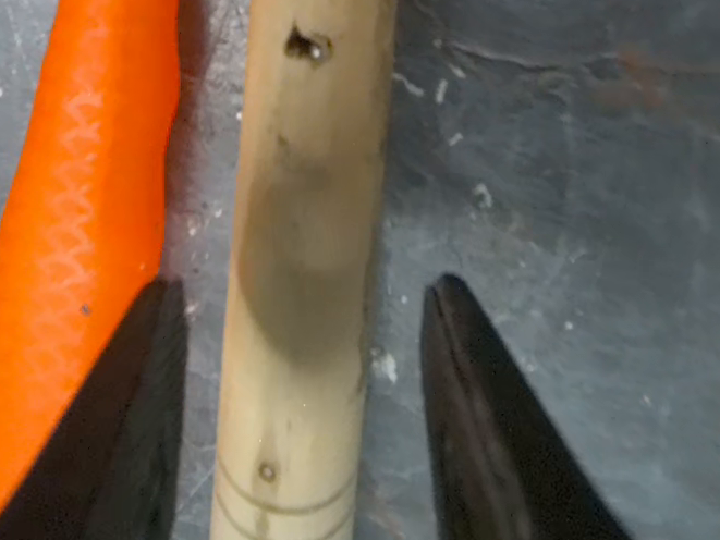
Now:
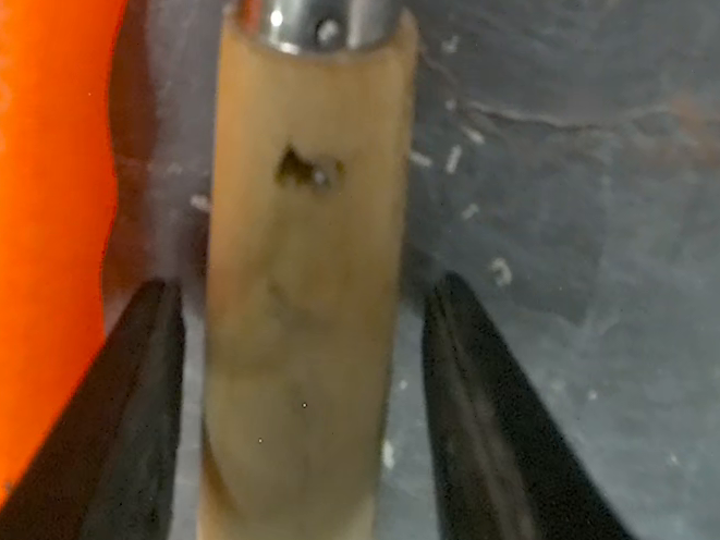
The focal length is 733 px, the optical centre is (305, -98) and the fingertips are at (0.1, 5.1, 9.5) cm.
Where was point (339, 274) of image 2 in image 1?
[329, 131]
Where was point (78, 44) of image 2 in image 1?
out of view
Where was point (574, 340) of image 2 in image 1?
[548, 268]
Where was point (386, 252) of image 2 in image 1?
[368, 125]
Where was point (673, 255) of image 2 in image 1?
[630, 191]
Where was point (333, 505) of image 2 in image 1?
[322, 333]
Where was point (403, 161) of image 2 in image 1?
[384, 57]
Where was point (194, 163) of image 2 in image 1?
[234, 62]
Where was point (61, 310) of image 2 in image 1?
[132, 173]
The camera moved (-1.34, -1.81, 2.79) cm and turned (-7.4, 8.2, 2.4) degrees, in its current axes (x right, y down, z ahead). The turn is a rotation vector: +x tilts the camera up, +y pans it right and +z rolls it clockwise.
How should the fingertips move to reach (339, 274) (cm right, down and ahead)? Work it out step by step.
Same point in image 1: (329, 131)
Lens distortion: small
Without the rotation = (329, 131) rotated by (7.4, -8.2, -2.4) degrees = (232, 32)
Shift in y = 32 - 274 = -242 px
Pixels from centre = 32 - (-98) = 130 px
Depth = (focal length * move down - pixels from centre * move ahead) / shift = (733 * (-1.81) - 130 * 2.79) / (-242) = (-1326.73 - 362.7) / (-242) = -1689.43 / (-242) = 7.0 cm
Right of the camera: about 0.3 cm
Down from the camera: about 3.3 cm
Offset = (right, down, depth) - fingertips = (0.3, 3.3, 7.0) - (0.1, 5.1, 9.5) = (0.2, -1.8, -2.5) cm
Between the fingers? no
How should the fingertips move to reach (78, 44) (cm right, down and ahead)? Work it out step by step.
Same point in image 1: out of view, so can't triangulate
Depth by eye: about 7.8 cm
Right of the camera = (x - centre x) * depth / focal length = (78 - 305) * 7.8 / 733 = -2.4 cm
Down from the camera = (y - centre y) * depth / focal length = (44 - (-98)) * 7.8 / 733 = 1.5 cm
Offset = (right, down, depth) - fingertips = (-2.4, 1.5, 7.8) - (0.1, 5.1, 9.5) = (-2.5, -3.6, -1.7) cm
Between the fingers? no
